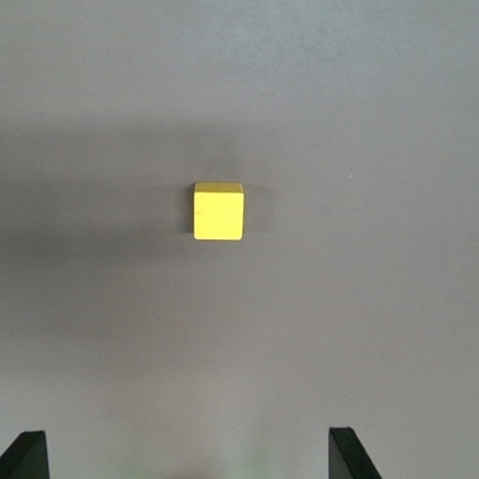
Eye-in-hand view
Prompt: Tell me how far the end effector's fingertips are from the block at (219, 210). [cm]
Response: 33.4 centimeters

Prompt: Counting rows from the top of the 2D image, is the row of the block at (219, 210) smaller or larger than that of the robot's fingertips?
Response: smaller

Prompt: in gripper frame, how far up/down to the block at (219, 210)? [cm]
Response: 7.6 centimeters up

